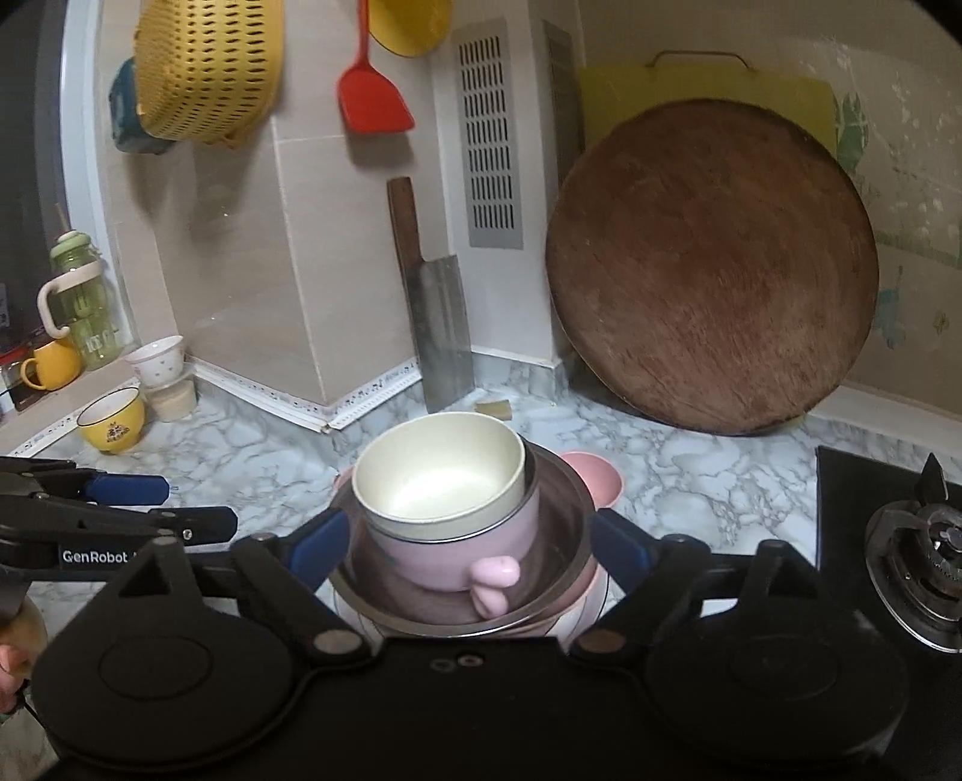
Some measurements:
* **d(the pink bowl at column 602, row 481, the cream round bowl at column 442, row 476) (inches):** 5.3
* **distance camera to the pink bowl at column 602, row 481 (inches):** 14.3
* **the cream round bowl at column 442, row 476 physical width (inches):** 4.4
